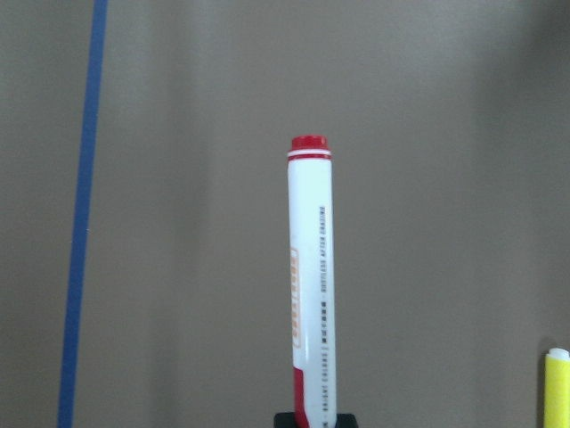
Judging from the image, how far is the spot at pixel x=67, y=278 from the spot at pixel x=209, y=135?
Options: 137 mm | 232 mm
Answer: 137 mm
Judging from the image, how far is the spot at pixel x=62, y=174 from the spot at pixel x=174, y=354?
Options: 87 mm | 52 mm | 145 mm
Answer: 145 mm
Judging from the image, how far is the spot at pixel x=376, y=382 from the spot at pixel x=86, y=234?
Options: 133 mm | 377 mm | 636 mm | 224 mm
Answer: 224 mm
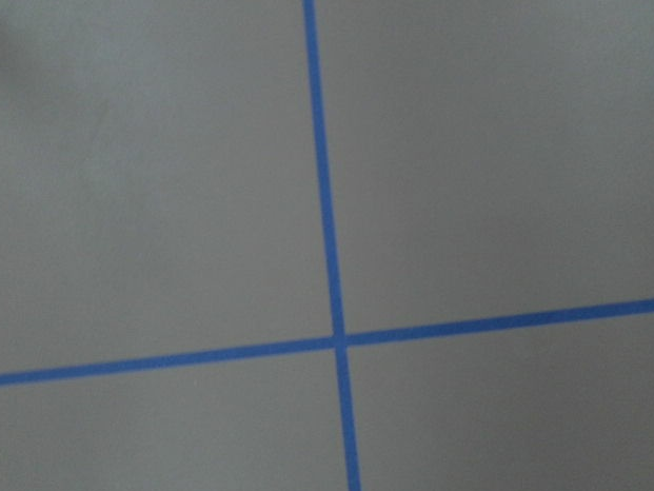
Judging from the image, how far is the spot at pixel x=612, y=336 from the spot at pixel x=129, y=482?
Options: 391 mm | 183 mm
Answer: 391 mm
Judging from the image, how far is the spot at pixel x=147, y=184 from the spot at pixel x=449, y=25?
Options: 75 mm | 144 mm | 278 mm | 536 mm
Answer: 278 mm
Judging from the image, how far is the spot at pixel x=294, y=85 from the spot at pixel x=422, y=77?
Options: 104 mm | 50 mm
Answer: 104 mm
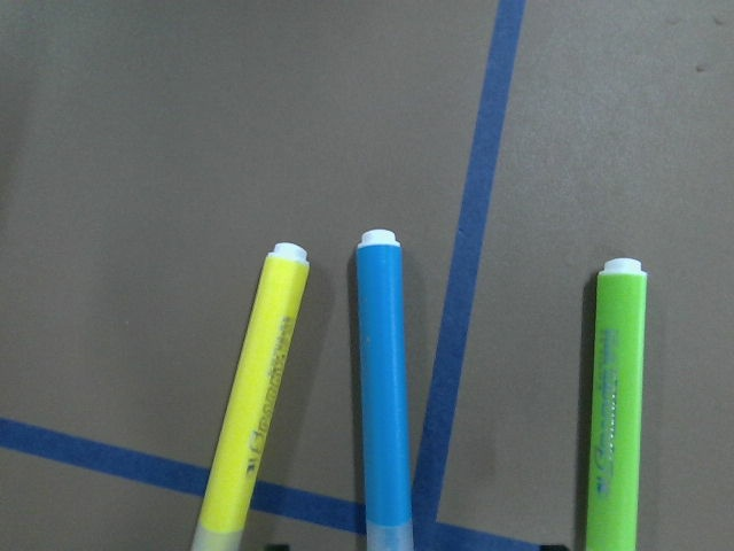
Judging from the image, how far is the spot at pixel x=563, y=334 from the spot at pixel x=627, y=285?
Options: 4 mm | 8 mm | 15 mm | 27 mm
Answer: 27 mm
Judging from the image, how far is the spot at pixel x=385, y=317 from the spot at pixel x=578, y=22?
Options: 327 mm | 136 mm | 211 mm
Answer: 136 mm
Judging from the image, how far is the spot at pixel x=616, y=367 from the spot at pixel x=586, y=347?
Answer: 14 mm
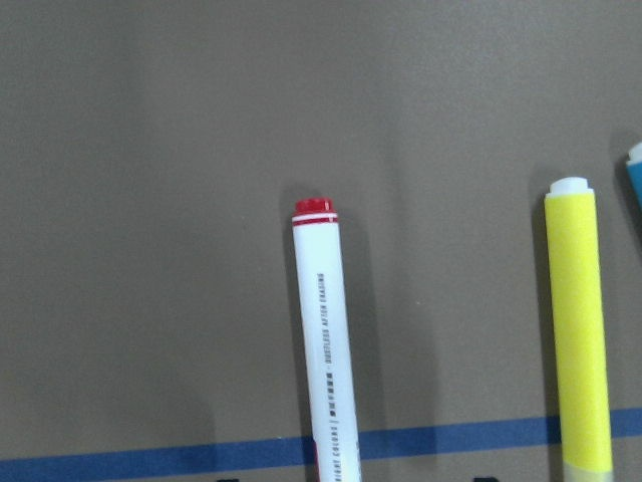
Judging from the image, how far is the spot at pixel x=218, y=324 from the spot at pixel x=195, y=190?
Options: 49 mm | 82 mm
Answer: 49 mm
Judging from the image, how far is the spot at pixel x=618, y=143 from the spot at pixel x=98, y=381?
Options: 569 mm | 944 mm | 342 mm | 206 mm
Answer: 206 mm
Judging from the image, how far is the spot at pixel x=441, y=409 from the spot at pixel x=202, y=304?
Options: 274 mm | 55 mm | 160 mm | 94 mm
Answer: 94 mm
